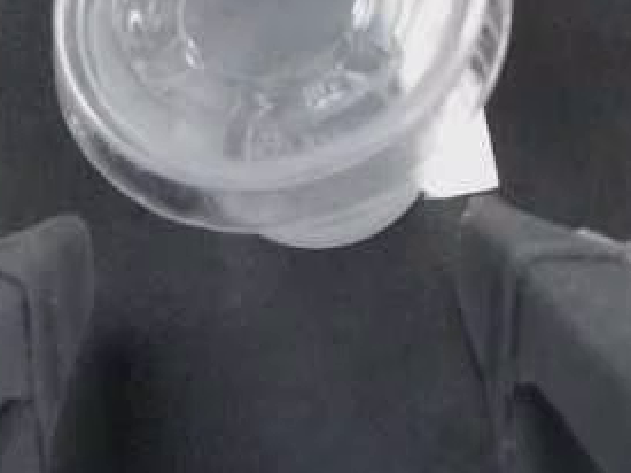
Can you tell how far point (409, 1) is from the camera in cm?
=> 14.2 cm.
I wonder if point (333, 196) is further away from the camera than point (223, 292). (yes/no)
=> No.
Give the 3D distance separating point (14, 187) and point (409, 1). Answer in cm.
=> 5.9 cm.
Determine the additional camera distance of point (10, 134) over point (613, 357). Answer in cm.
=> 9.4 cm.
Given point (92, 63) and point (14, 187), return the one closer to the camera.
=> Point (92, 63).
